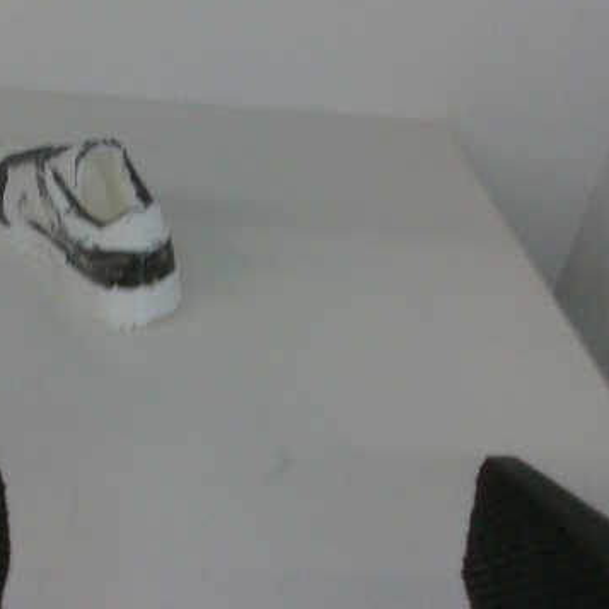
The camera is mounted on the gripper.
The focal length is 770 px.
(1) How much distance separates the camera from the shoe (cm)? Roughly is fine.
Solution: 36
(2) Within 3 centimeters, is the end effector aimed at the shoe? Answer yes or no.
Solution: no
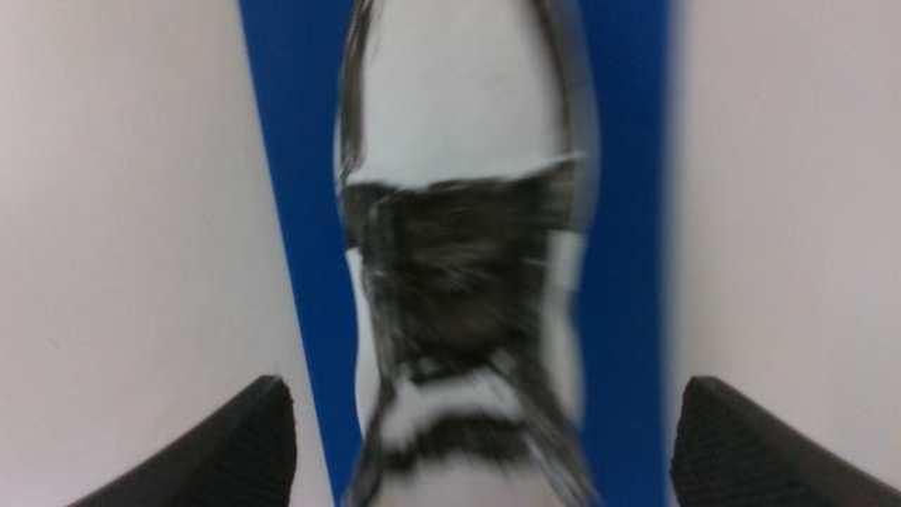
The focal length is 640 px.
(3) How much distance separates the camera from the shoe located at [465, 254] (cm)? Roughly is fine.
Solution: 12
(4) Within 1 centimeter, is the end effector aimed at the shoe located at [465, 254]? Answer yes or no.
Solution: no
